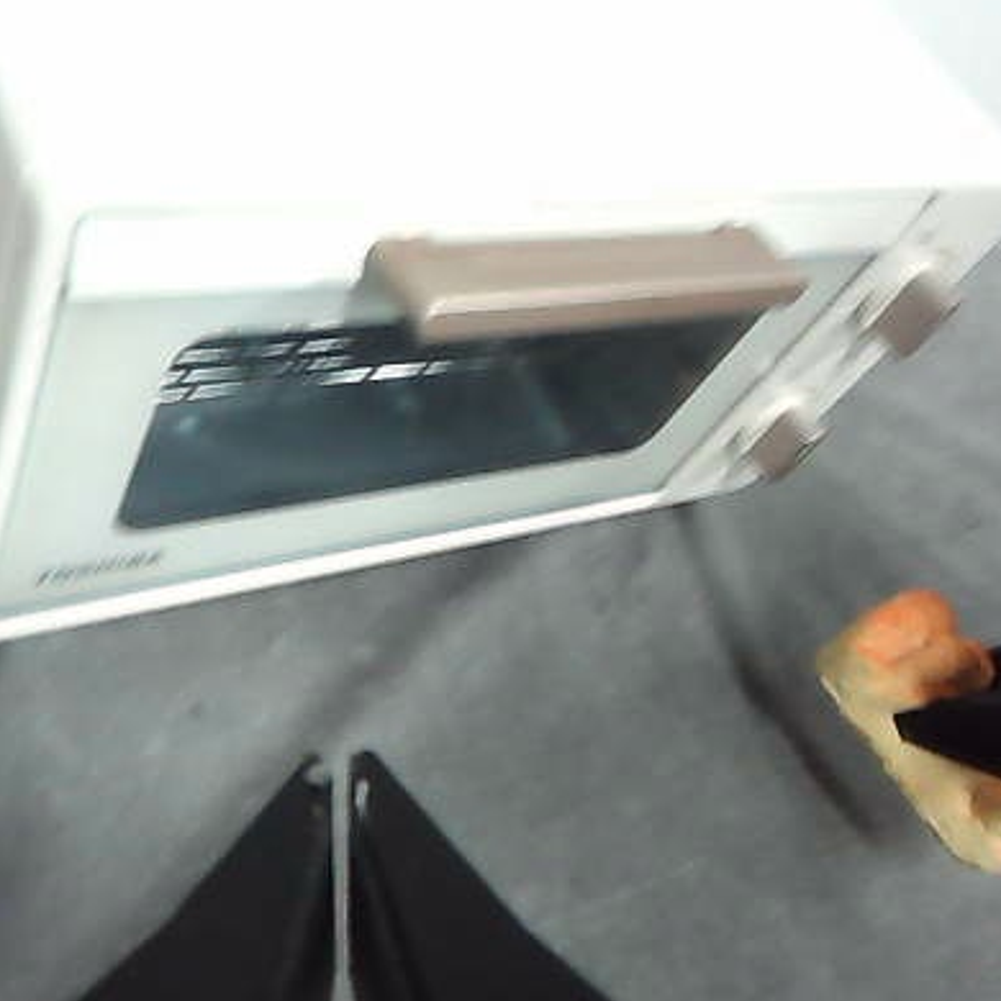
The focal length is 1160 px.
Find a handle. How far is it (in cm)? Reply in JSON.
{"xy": [504, 288], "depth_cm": 28.0}
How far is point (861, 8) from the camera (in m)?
0.441
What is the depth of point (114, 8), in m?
0.271
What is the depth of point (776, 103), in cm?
36.6
